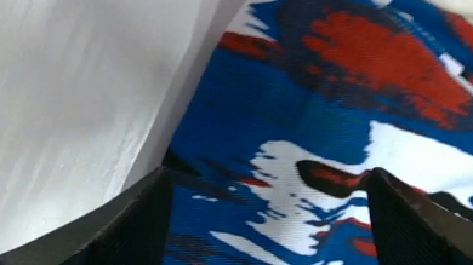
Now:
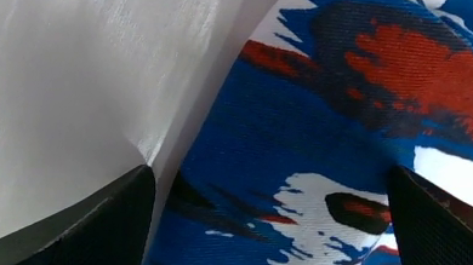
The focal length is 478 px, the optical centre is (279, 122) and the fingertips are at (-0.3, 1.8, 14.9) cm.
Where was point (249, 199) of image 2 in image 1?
[230, 165]
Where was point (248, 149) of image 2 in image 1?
[227, 122]
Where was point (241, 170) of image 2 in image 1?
[222, 140]
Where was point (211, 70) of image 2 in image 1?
[195, 58]
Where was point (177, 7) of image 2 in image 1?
[164, 6]
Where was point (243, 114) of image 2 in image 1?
[222, 92]
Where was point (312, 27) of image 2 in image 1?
[276, 16]
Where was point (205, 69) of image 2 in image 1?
[190, 58]
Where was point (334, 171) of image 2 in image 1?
[301, 138]
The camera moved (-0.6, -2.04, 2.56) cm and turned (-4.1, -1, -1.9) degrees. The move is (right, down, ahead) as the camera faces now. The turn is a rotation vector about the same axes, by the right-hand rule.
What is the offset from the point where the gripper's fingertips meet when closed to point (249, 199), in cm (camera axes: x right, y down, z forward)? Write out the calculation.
Match in image 1: (230, 165)
Lens distortion: small
Corrected for the turn = (230, 165) rotated by (4.1, 1, 1.9) degrees = (238, 129)
Parallax in y = 129 - 199 = -70 px
Pixels from centre = 129 - 122 = 7 px
Depth = (focal length * move down - pixels from centre * move ahead) / parallax = (478 * (-2.04) - 7 * 2.56) / (-70) = (-975.12 - 17.92) / (-70) = -993.04 / (-70) = 14.2 cm
Right of the camera = (x - centre x) * depth / focal length = (249 - 279) * 14.2 / 478 = -0.9 cm
Down from the camera = (y - centre y) * depth / focal length = (199 - 122) * 14.2 / 478 = 2.3 cm
Offset = (right, down, depth) - fingertips = (-0.9, 2.3, 14.2) - (-0.3, 1.8, 14.9) = (-0.6, 0.5, -0.7) cm
Between the fingers? yes
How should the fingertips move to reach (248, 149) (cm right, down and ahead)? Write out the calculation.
Match in image 1: (227, 122)
Lens distortion: small
Corrected for the turn = (227, 122) rotated by (4.1, 1, 1.9) degrees = (236, 86)
Parallax in y = 86 - 149 = -63 px
Pixels from centre = 86 - 122 = -36 px
Depth = (focal length * move down - pixels from centre * move ahead) / parallax = (478 * (-2.04) - (-36) * 2.56) / (-63) = (-975.12 - (-92.16)) / (-63) = -882.96 / (-63) = 14.0 cm
Right of the camera = (x - centre x) * depth / focal length = (248 - 279) * 14.0 / 478 = -0.9 cm
Down from the camera = (y - centre y) * depth / focal length = (149 - 122) * 14.0 / 478 = 0.8 cm
Offset = (right, down, depth) - fingertips = (-0.9, 0.8, 14.0) - (-0.3, 1.8, 14.9) = (-0.6, -1.0, -0.9) cm
Between the fingers? maybe
